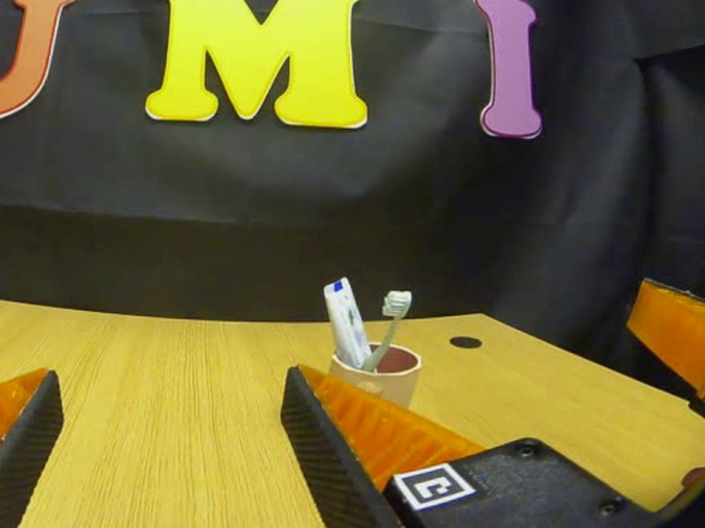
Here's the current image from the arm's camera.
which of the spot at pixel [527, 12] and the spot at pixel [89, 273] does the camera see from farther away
The spot at pixel [527, 12]
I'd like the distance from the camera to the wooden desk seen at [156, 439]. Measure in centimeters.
Approximately 37.9 centimeters
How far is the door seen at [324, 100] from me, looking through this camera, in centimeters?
I don't see the door anywhere in the frame.
